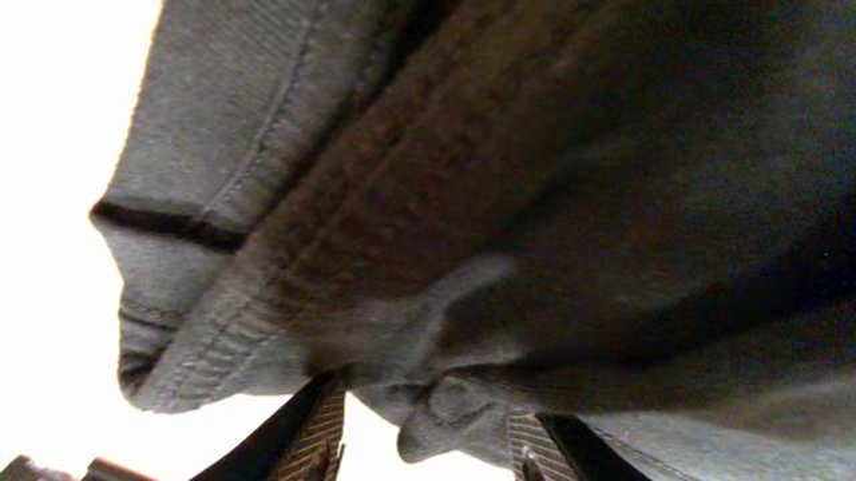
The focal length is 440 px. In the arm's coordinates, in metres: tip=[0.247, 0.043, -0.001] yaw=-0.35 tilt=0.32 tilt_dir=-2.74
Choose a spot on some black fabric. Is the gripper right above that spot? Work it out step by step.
Black fabric: pixel (549, 239)
Going straight down, the gripper lands at: (434, 363)
Error right in the image ≈ 0.020 m
Error up in the image ≈ 0.037 m
Image right, in the arm's axes = (cos(yaw), sin(yaw)) = (cos(-0.35), sin(-0.35)) = (0.939, -0.343)
Image up, in the arm's axes = (-sin(yaw), cos(yaw)) = (0.343, 0.939)
Move = error right × image right + error up × image up = 0.020 × (0.939, -0.343) + 0.037 × (0.343, 0.939) = (0.031, 0.028) m
Target = tip + move = (0.247, 0.043) + (0.031, 0.028) = (0.278, 0.071) m
Distance to move = √(0.031² + 0.028²) = 0.042 m
Lined up (within 0.02 m)? 0.042 ≥ 0.02, so no
